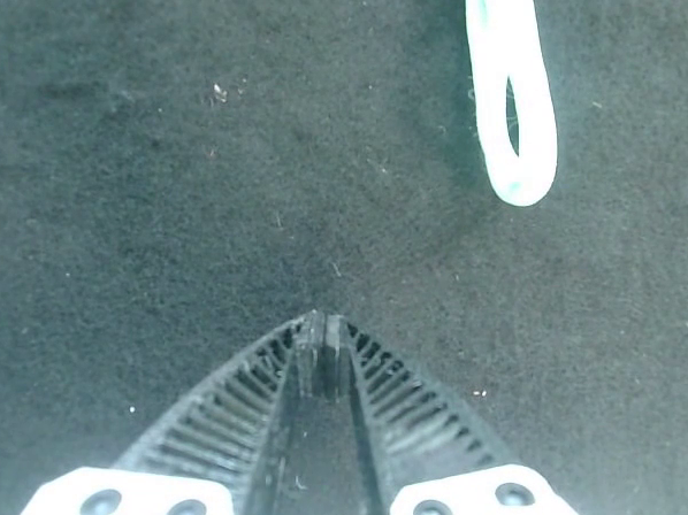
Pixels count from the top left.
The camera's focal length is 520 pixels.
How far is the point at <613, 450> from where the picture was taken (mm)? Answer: 177 mm.
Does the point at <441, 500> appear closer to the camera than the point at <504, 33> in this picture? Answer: Yes.
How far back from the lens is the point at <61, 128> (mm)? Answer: 171 mm.
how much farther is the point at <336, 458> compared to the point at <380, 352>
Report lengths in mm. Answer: 53 mm.
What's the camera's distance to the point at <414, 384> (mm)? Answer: 106 mm.
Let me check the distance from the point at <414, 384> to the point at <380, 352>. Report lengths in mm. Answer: 15 mm.
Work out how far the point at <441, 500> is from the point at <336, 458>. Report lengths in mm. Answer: 103 mm.
